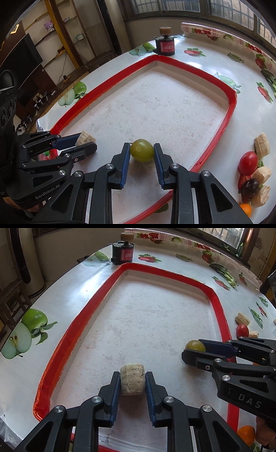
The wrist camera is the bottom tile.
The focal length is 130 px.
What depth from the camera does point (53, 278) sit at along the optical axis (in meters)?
1.45

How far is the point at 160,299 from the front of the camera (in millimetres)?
214

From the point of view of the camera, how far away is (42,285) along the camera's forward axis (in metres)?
1.33

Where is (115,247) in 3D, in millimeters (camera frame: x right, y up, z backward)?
(-56, 239, -257)

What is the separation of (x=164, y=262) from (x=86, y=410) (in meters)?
0.43

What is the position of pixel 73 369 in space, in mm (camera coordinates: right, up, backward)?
(-72, -32, -126)

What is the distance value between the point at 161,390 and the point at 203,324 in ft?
0.51

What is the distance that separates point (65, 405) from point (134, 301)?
0.18m

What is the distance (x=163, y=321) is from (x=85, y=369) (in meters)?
0.13

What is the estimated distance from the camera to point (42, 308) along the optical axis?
157 mm

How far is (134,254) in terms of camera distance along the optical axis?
35.8 centimetres

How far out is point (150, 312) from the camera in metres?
0.19

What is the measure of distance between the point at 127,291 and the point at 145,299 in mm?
37

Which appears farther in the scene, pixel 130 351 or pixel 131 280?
pixel 131 280

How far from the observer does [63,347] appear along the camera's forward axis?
11.3 cm

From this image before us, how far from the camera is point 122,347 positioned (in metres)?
0.15

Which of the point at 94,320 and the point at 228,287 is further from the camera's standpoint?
the point at 228,287

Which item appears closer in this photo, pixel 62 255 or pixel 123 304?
pixel 123 304

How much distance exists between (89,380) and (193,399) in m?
0.12

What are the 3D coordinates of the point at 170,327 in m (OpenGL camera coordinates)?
(0.047, 0.018, -0.180)

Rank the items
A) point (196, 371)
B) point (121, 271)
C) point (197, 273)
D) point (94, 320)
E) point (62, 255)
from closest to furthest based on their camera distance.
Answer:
point (196, 371) < point (94, 320) < point (121, 271) < point (197, 273) < point (62, 255)

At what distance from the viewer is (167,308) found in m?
0.20

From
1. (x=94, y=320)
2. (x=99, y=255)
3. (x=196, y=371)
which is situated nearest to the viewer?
(x=196, y=371)
